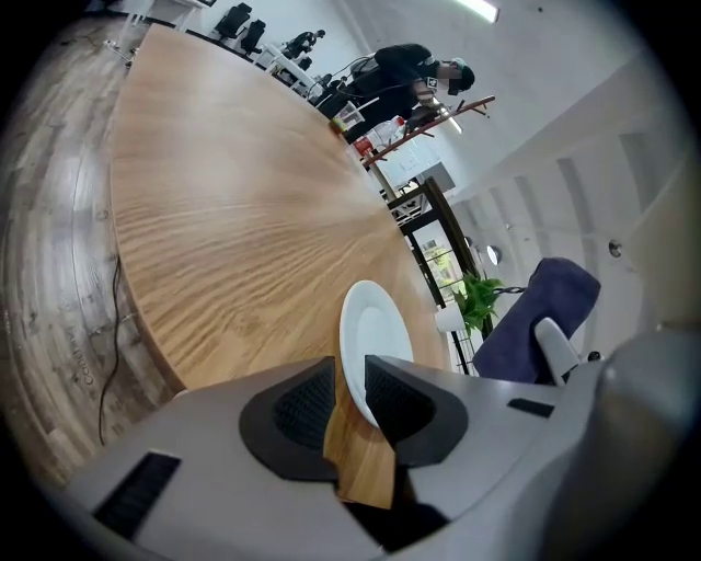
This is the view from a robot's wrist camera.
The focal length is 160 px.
Let me know the depth of the plate seen at (372, 328).
Answer:
The camera is 0.165 meters from the plate seen at (372, 328).
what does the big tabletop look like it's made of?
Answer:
wood, or a wood-grain finish
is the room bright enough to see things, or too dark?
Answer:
bright enough, well lit
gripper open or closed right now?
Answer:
open, gap between the fingers
